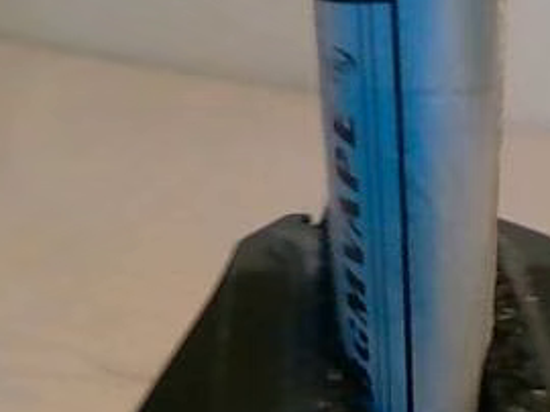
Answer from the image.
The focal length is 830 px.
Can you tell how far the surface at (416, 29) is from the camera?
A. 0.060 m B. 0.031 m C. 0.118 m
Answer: A
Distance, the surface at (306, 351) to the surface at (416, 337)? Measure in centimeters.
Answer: 0.9 cm.
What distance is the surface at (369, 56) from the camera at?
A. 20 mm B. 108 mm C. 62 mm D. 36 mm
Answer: C
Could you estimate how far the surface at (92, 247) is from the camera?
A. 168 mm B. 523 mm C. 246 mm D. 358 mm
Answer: B
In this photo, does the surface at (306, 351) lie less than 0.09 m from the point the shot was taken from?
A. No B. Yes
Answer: B
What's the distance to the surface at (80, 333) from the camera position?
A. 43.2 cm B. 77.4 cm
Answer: A
